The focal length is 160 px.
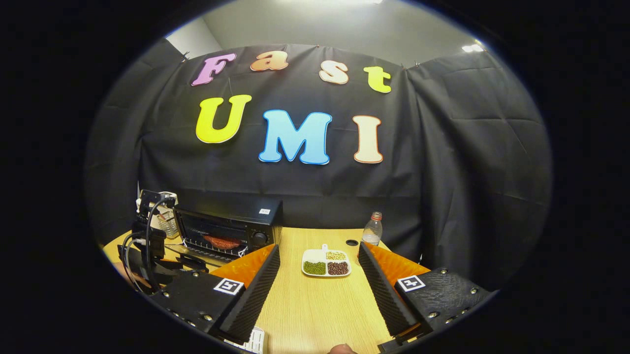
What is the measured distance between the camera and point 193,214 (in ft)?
1.095

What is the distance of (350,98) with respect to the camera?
2.309ft

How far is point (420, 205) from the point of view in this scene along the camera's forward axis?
0.768 meters

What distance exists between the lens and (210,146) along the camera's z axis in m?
0.637

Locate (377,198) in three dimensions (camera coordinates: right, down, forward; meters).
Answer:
(0.303, 0.108, 0.746)

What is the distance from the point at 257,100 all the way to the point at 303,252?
2.562 ft

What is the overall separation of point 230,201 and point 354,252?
48.4 cm

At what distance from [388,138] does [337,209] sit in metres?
0.484

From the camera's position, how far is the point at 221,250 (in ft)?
1.169

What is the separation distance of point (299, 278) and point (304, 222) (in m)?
0.361

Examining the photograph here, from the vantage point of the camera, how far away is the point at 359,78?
70.6 centimetres

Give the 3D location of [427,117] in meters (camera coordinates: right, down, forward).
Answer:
(0.641, -0.409, 0.687)

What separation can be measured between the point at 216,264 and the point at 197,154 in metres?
0.610

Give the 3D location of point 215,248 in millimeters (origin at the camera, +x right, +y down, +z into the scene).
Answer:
(-298, 228, 355)

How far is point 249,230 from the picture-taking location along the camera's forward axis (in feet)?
1.170

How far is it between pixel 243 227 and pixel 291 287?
0.219 metres

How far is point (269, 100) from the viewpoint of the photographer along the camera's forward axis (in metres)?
0.655

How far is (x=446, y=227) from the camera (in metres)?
0.582
